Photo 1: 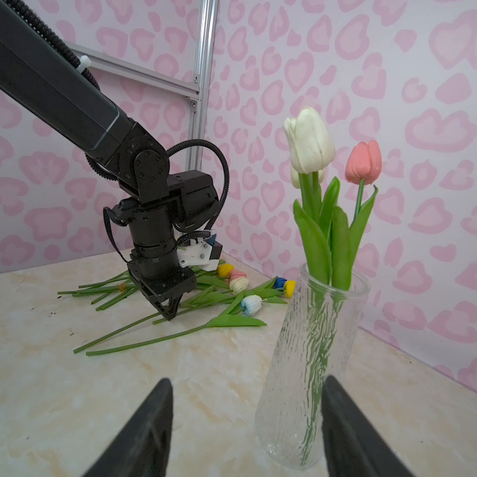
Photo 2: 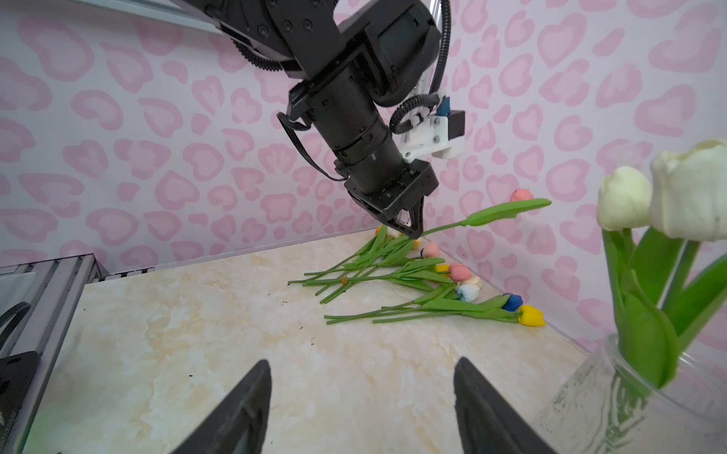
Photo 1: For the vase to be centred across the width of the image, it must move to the left.
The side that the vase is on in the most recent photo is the right.
